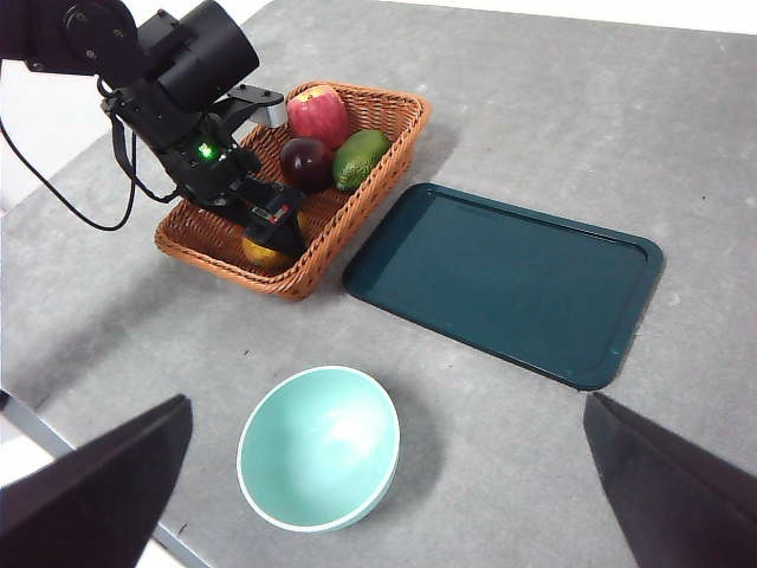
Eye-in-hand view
the teal bowl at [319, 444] side relative to gripper (left/right) = left
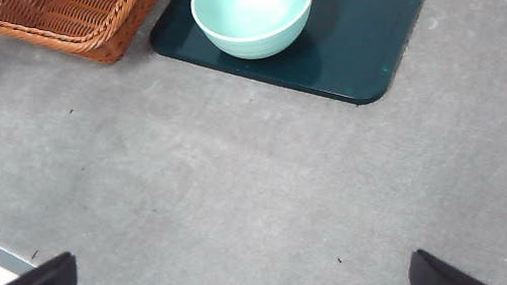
the dark rectangular plate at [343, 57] side relative to gripper (left/right) = right
